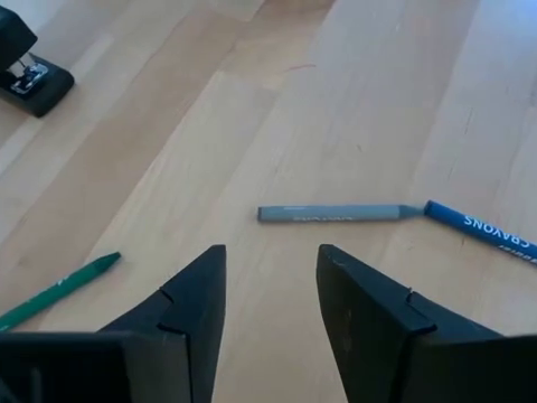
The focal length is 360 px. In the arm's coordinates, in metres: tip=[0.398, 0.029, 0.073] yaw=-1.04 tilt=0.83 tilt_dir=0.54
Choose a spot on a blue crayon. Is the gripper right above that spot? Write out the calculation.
Blue crayon: at (509, 237)
Where the gripper would land: (262, 316)
Error right in the image ≈ 0.128 m
Error up in the image ≈ 0.036 m
Image right, in the arm's axes = (cos(yaw), sin(yaw)) = (cos(-1.04), sin(-1.04)) = (0.506, -0.862)
Image up, in the arm's axes = (-sin(yaw), cos(yaw)) = (0.862, 0.506)
Move = error right × image right + error up × image up = 0.128 × (0.506, -0.862) + 0.036 × (0.862, 0.506) = (0.096, -0.092) m
New position = tip + move = (0.398, 0.029) + (0.096, -0.092) = (0.494, -0.063) m
Length of the move = √(0.096² + (-0.092)²) = 0.133 m
Lined up (within 0.02 m)? 0.133 ≥ 0.02, so no
